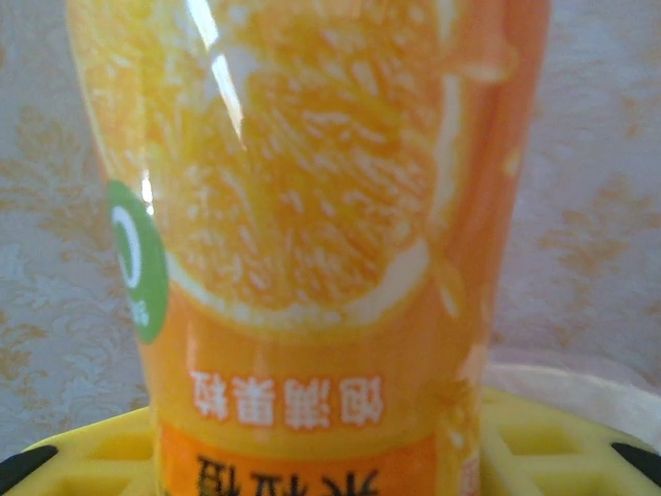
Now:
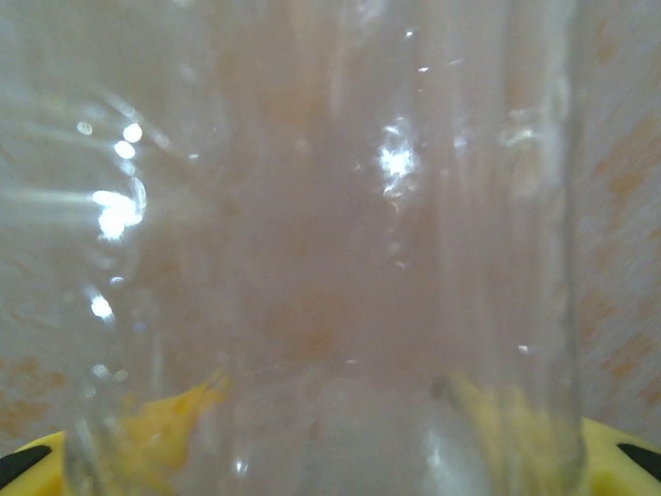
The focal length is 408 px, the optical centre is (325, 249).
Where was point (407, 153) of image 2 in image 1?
out of view
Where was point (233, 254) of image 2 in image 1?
out of view
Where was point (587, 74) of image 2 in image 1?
out of view
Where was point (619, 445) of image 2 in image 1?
on the gripper
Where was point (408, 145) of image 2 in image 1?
out of view
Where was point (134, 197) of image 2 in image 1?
out of view
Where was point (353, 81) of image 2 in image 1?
out of view
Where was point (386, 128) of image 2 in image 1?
out of view
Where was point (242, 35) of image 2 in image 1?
out of view
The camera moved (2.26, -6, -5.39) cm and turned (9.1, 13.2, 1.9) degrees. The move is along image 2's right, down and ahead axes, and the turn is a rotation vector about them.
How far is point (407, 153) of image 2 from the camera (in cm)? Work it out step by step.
Match in image 1: out of view, so can't triangulate
Estimated depth ≈ 12.4 cm
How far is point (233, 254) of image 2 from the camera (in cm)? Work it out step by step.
Match in image 1: out of view, so can't triangulate
Estimated depth ≈ 11.5 cm
